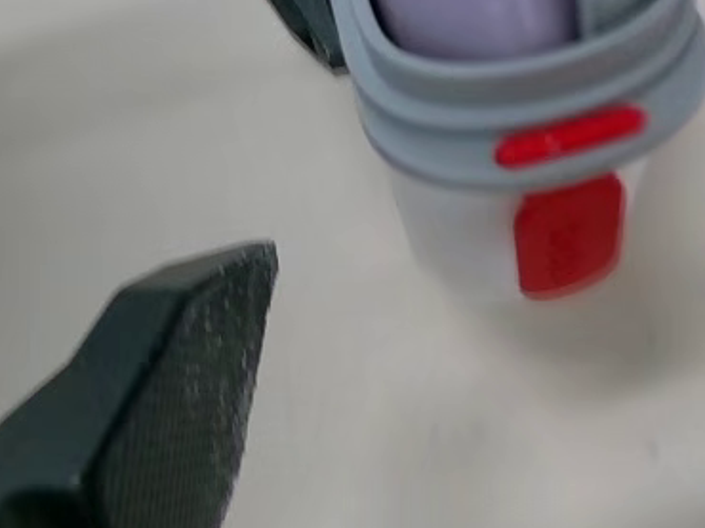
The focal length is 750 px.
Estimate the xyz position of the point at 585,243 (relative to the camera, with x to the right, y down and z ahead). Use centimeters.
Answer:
(3.8, -0.3, 11.8)

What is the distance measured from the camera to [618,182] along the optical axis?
0.360 ft

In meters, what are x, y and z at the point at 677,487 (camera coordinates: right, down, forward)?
(0.058, 0.040, 0.130)

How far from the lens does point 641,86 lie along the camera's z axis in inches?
3.77

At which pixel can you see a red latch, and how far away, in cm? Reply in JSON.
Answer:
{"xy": [568, 231], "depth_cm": 11.5}

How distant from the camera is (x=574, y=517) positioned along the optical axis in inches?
5.31

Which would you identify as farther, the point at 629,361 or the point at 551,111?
the point at 629,361

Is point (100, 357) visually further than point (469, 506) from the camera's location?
No

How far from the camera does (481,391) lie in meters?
0.149

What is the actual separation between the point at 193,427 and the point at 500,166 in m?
0.051

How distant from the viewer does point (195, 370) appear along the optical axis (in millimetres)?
77

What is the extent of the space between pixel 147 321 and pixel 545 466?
9.4cm

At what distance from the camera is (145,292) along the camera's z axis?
7.7 centimetres

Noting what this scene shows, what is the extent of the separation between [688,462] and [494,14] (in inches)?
3.48

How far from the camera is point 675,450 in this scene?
0.437 ft

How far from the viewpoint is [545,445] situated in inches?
5.60

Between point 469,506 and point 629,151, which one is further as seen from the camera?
point 469,506
